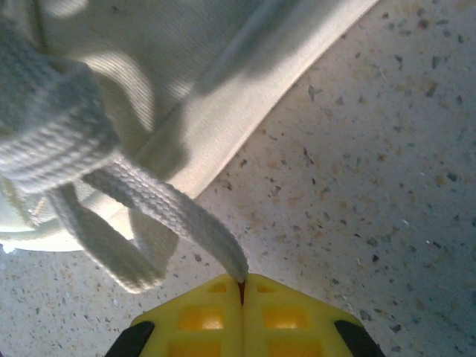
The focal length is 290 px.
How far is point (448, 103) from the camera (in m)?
0.088
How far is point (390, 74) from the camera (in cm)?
9.5
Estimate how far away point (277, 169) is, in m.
0.113
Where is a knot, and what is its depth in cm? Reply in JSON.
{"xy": [62, 137], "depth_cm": 5.6}
